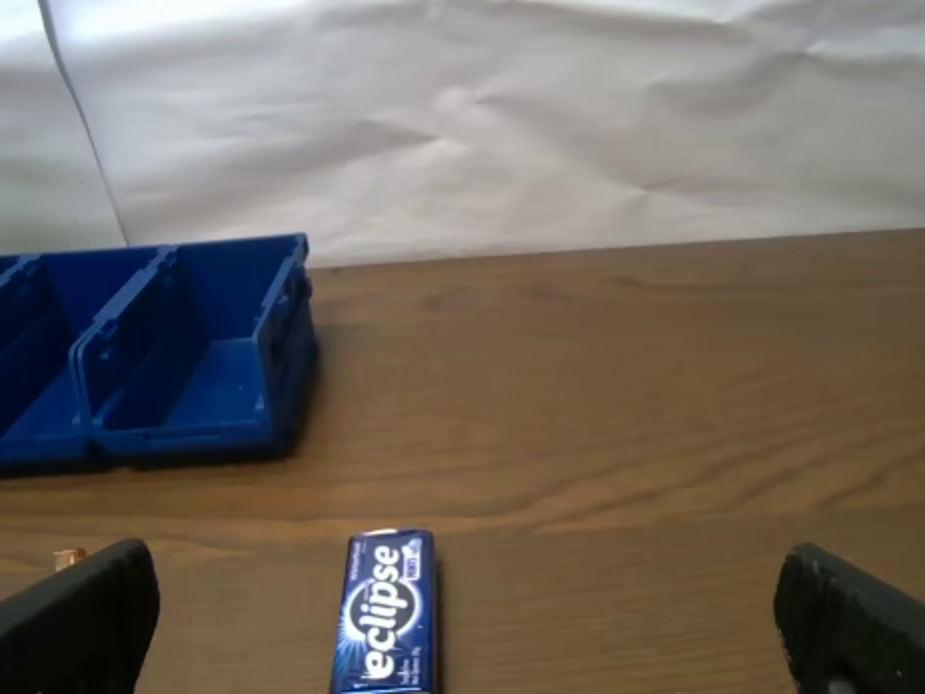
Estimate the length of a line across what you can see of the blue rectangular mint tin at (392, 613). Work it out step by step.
Actual span ≈ 3.9 cm
Endpoints: (340, 613), (436, 613)
Span in the image = 436 - 340 = 96 px
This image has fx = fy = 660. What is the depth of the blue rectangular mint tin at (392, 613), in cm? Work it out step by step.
Distance from the camera = focal length × actual span / span in the image = 660 × 3.9 / 96 = 26.8 cm
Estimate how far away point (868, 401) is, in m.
0.41
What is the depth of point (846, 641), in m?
0.08
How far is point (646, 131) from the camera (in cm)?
57.2
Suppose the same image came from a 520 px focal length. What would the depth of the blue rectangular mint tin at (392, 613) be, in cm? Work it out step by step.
Distance from the camera = focal length × actual span / span in the image = 520 × 3.9 / 96 = 21.1 cm
